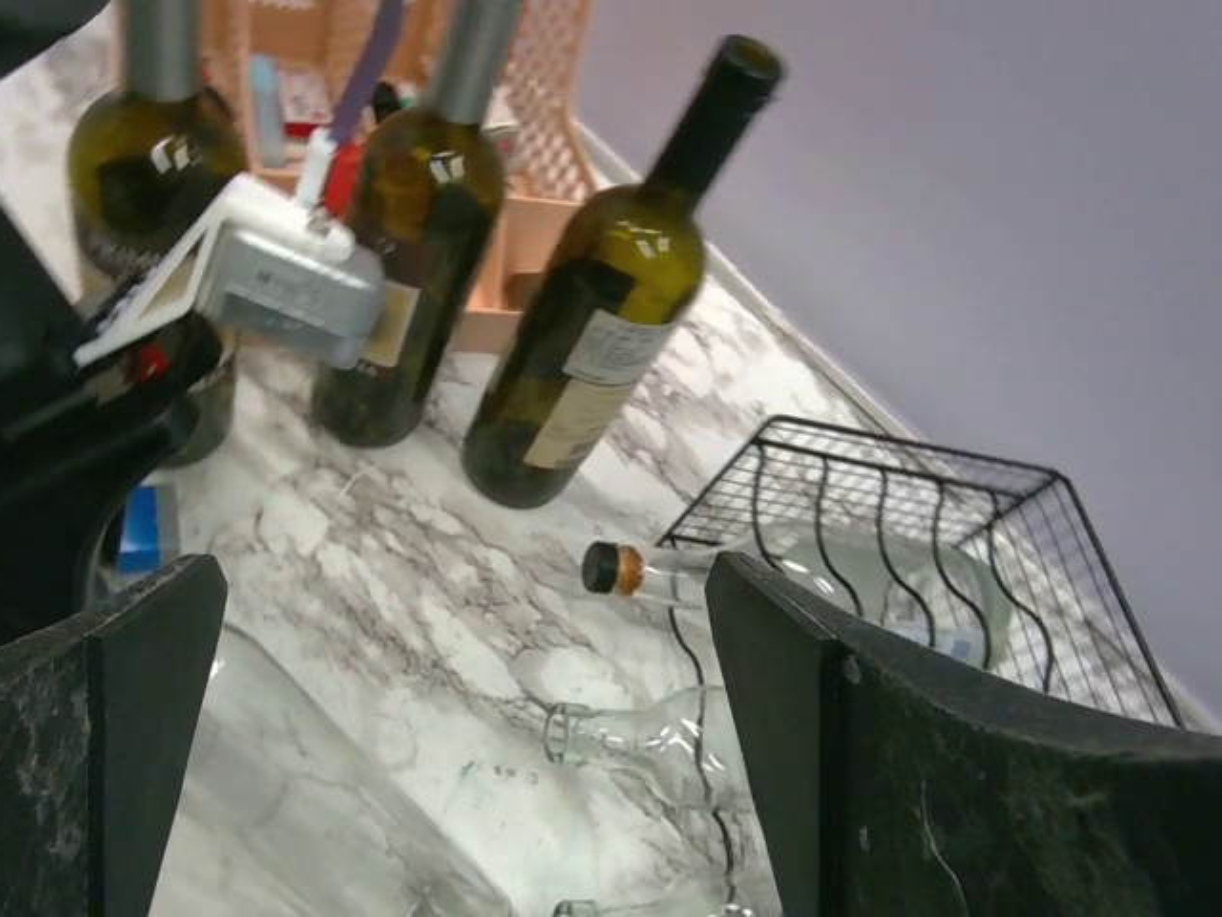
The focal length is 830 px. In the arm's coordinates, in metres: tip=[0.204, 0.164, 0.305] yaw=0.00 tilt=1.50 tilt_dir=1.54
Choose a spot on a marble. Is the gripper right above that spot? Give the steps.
Marble: at (411, 600)
Going straight down, the gripper lands at: (289, 866)
Gap right in the picture ~ 0.049 m
Gap up in the picture ~ 0.140 m
Picture right, in the arm's axes = (cos(yaw), sin(yaw)) = (cos(0.00), sin(0.00)) = (1.000, 0.000)
Picture up, in the arm's axes = (-sin(yaw), cos(yaw)) = (0.000, 1.000)
Move = gap right * picture right + gap up * picture up = 0.049 * (1.000, 0.000) + 0.140 * (0.000, 1.000) = (0.049, 0.140) m
Goal = tip + move = (0.204, 0.164) + (0.049, 0.140) = (0.253, 0.304) m
Distance to move = sqrt(0.049**2 + 0.140**2) = 0.148 m
Lined up (within 0.02 m)? 0.148 >= 0.02, so no
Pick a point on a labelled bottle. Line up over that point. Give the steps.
Labelled bottle: at (625, 272)
Going straight down, the gripper lands at: (289, 866)
Gap right in the picture ~ 0.099 m
Gap up in the picture ~ 0.219 m
Picture right, in the arm's axes = (cos(yaw), sin(yaw)) = (cos(0.00), sin(0.00)) = (1.000, 0.000)
Picture up, in the arm's axes = (-sin(yaw), cos(yaw)) = (0.000, 1.000)
Move = gap right * picture right + gap up * picture up = 0.099 * (1.000, 0.000) + 0.219 * (0.000, 1.000) = (0.099, 0.219) m
Goal = tip + move = (0.204, 0.164) + (0.099, 0.219) = (0.303, 0.383) m
Distance to move = sqrt(0.099**2 + 0.219**2) = 0.240 m
Lined up before the move (within 0.02 m)? 0.240 >= 0.02, so no
